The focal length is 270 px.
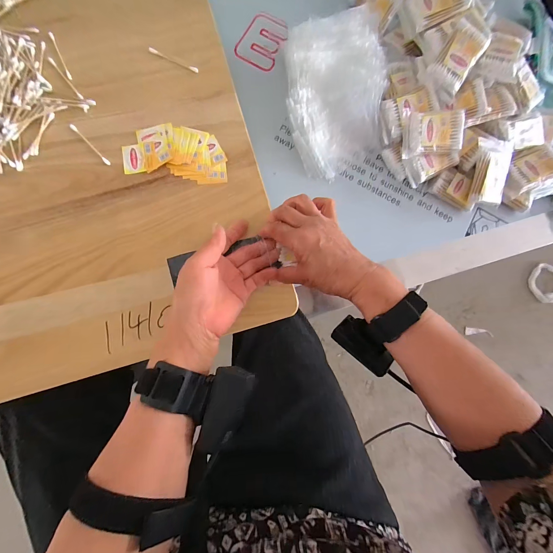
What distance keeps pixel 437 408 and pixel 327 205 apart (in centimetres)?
23.3

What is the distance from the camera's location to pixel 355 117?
0.396m

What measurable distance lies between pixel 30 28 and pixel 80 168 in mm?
203

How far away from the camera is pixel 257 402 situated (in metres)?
0.351

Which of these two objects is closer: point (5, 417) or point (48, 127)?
point (5, 417)

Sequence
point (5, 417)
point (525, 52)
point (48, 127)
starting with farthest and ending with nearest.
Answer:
point (525, 52), point (48, 127), point (5, 417)

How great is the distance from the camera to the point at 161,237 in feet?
1.109

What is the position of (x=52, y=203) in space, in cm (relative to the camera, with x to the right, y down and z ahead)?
(-28.1, -9.2, 33.5)

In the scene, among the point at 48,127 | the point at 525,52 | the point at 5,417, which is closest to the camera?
the point at 5,417

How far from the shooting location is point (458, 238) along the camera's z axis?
0.436 metres

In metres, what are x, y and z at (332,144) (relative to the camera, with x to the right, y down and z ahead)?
(0.087, -0.203, 0.413)

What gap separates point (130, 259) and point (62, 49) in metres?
0.298

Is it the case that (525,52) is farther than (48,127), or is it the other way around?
(525,52)

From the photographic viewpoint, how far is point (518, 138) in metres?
0.412

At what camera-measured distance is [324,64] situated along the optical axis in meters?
0.377

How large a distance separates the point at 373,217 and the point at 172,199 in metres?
0.308

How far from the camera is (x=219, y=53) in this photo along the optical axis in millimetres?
377

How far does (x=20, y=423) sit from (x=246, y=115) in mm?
509

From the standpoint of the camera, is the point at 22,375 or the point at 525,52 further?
the point at 525,52

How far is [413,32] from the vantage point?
1.296 feet

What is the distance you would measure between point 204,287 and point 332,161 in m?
0.293

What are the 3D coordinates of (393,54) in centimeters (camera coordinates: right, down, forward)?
(19.2, -36.5, 43.9)

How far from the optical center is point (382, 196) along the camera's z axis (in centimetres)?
43.2
